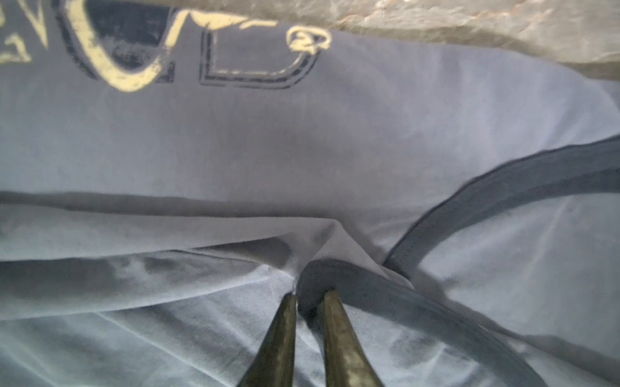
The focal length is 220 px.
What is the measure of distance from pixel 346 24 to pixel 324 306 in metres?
0.12

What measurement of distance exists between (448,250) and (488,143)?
57 millimetres

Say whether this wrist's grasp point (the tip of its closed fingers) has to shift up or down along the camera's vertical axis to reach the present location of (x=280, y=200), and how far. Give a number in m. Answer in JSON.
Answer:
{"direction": "up", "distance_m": 0.045}

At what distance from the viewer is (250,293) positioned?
0.12 metres

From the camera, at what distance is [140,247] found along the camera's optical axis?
10.8 centimetres

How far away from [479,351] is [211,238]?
0.15 m

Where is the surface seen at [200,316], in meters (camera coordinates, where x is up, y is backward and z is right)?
(-0.069, -0.124, -0.062)

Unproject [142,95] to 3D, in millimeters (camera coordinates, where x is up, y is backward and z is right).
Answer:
(42, -104, -80)

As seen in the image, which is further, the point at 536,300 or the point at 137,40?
the point at 536,300

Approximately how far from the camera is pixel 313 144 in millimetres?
115

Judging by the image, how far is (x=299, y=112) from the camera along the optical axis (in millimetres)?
112

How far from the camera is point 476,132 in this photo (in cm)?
11.3

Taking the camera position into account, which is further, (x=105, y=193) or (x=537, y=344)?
(x=537, y=344)

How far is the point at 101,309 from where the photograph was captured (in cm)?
11.0

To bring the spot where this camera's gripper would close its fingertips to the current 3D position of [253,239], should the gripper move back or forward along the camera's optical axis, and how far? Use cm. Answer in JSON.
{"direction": "forward", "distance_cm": 1.9}

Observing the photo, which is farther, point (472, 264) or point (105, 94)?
point (472, 264)

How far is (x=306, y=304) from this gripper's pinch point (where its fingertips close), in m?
0.003

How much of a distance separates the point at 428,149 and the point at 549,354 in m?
0.14

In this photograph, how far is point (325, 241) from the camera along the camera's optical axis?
0.11m

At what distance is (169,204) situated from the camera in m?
0.11

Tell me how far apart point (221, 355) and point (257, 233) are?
7.5 centimetres

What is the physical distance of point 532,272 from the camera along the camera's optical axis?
0.12m

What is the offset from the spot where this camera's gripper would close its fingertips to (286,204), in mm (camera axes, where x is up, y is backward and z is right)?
(43, -25, -11)

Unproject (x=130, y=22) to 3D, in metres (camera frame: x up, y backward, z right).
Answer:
(0.071, -0.099, -0.082)

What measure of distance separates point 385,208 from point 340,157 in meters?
0.04
